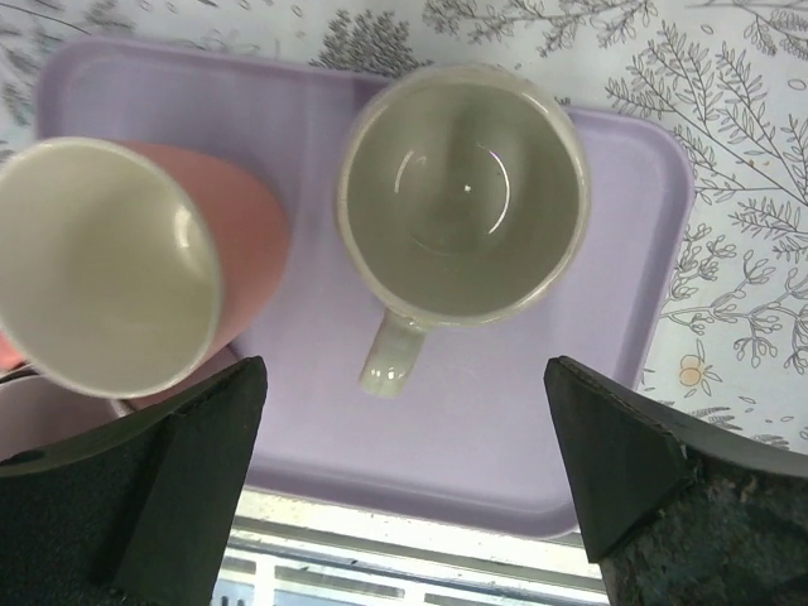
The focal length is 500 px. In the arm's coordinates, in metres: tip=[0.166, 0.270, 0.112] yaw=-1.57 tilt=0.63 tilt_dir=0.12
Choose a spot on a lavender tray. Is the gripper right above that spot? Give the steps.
Lavender tray: pixel (461, 451)
Where the gripper would land: (414, 338)
Offset right in the image ≈ 0.019 m
Offset up in the image ≈ -0.089 m
Image right, in the arm's axes = (cos(yaw), sin(yaw)) = (cos(-1.57), sin(-1.57)) = (0.001, -1.000)
Image up, in the arm's axes = (-sin(yaw), cos(yaw)) = (1.000, 0.001)
Move = offset right · image right + offset up · image up = 0.019 · (0.001, -1.000) + (-0.089) · (1.000, 0.001) = (-0.089, -0.019) m
New position = tip + move = (0.166, 0.270) + (-0.089, -0.019) = (0.077, 0.251) m
Length of the move = √((-0.089)² + (-0.019)²) = 0.091 m
Lined up (within 0.02 m)? 0.091 ≥ 0.02, so no
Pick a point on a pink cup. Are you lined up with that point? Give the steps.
Pink cup: pixel (147, 249)
Where the gripper would land: (414, 338)
Offset right in the image ≈ -0.119 m
Offset up in the image ≈ 0.028 m
Image right, in the arm's axes = (cos(yaw), sin(yaw)) = (cos(-1.57), sin(-1.57)) = (0.001, -1.000)
Image up, in the arm's axes = (-sin(yaw), cos(yaw)) = (1.000, 0.001)
Move = offset right · image right + offset up · image up = -0.119 · (0.001, -1.000) + 0.028 · (1.000, 0.001) = (0.028, 0.119) m
New position = tip + move = (0.166, 0.270) + (0.028, 0.119) = (0.194, 0.389) m
Length of the move = √(0.028² + 0.119²) = 0.122 m
Lined up (within 0.02 m)? 0.122 ≥ 0.02, so no
